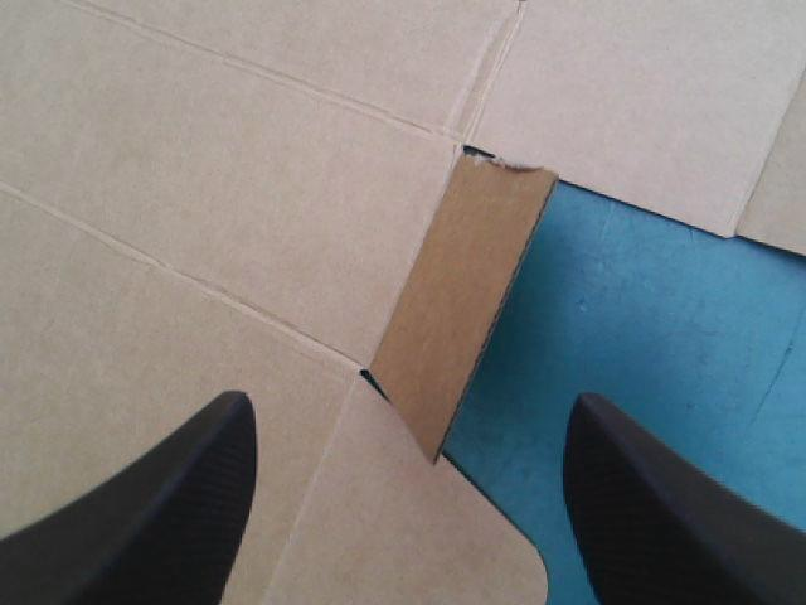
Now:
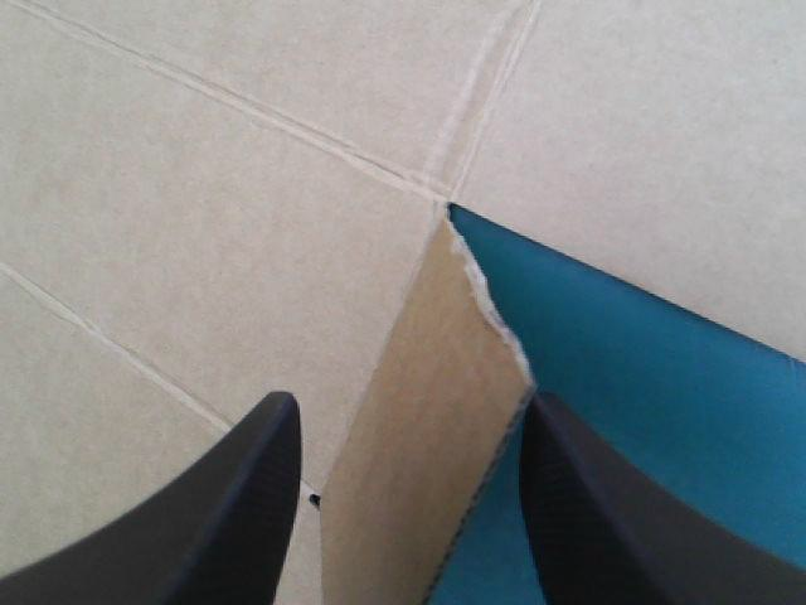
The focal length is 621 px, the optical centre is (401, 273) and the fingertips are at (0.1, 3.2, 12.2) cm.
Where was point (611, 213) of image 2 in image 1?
[575, 145]
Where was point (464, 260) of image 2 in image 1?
[488, 160]
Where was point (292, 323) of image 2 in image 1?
[344, 242]
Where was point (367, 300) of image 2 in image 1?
[404, 219]
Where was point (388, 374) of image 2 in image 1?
[426, 263]
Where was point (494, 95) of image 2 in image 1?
[494, 72]
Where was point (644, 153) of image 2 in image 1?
[593, 105]
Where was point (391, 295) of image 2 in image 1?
[422, 213]
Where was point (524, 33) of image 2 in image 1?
[512, 33]
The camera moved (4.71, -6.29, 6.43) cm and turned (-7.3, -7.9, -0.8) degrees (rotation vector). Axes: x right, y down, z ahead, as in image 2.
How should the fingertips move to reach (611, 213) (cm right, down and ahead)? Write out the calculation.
In image 1: (575, 145)
Lens distortion: small
With the camera's turn undone = (575, 145) rotated by (7.3, 7.9, 0.8) degrees = (683, 54)
Disparity in y = 54 - 213 = -159 px
Pixels from centre = 54 - 273 = -219 px
Depth = (focal length · move down - pixels from centre · move ahead) / disparity = (621 · (-6.29) - (-219) · 6.43) / (-159) = (-3906.09 - (-1408.17)) / (-159) = -2497.92 / (-159) = 15.7 cm
Right of the camera = (x - centre x) · depth / focal length = (611 - 401) · 15.7 / 621 = 5.3 cm
Down from the camera = (y - centre y) · depth / focal length = (213 - 273) · 15.7 / 621 = -1.5 cm
Offset = (right, down, depth) - fingertips = (5.3, -1.5, 15.7) - (0.1, 3.2, 12.2) = (5.2, -4.7, 3.5) cm
Between the fingers? no
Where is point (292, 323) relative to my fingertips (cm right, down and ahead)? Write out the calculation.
In image 1: (344, 242)
Lens distortion: small
With the camera's turn undone = (344, 242) rotated by (7.3, 7.9, 0.8) degrees = (431, 162)
Disparity in y = 162 - 323 = -161 px
Pixels from centre = 162 - 273 = -111 px
Depth = (focal length · move down - pixels from centre · move ahead) / disparity = (621 · (-6.29) - (-111) · 6.43) / (-161) = (-3906.09 - (-713.73)) / (-161) = -3192.36 / (-161) = 19.8 cm
Right of the camera = (x - centre x) · depth / focal length = (292 - 401) · 19.8 / 621 = -3.5 cm
Down from the camera = (y - centre y) · depth / focal length = (323 - 273) · 19.8 / 621 = 1.6 cm
Offset = (right, down, depth) - fingertips = (-3.5, 1.6, 19.8) - (0.1, 3.2, 12.2) = (-3.6, -1.6, 7.6) cm
Between the fingers? no
